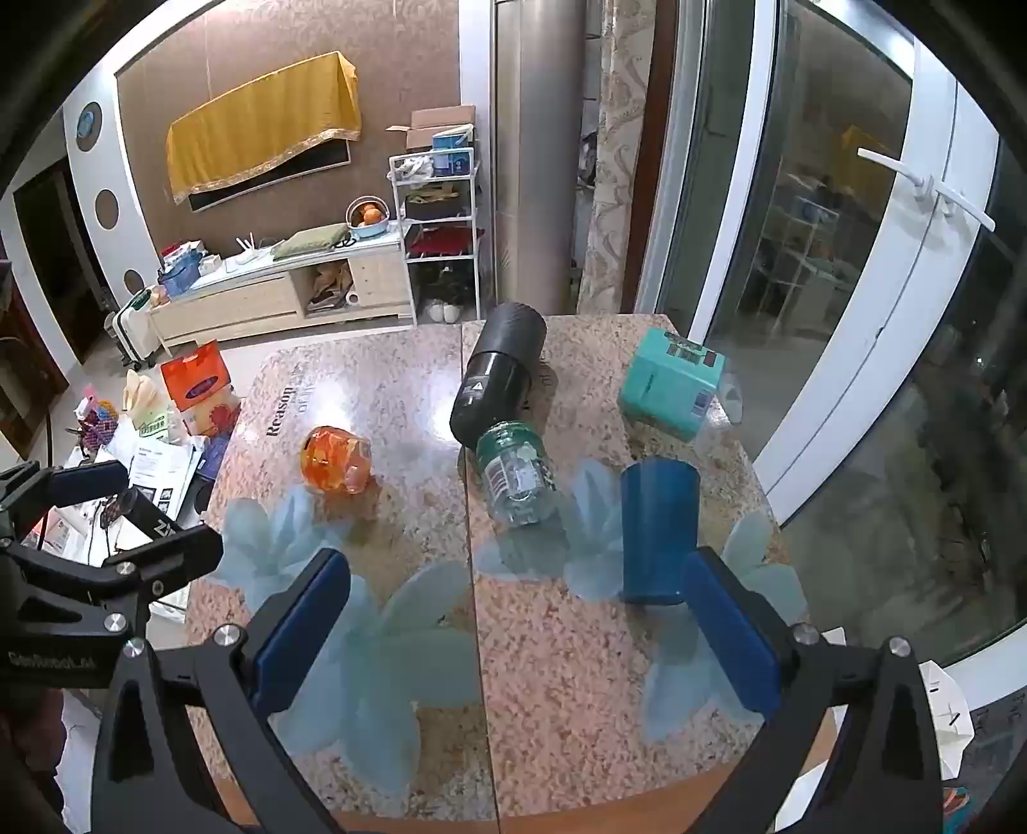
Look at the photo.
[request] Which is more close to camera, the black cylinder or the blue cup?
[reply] blue cup
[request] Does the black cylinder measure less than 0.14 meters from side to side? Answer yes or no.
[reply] yes
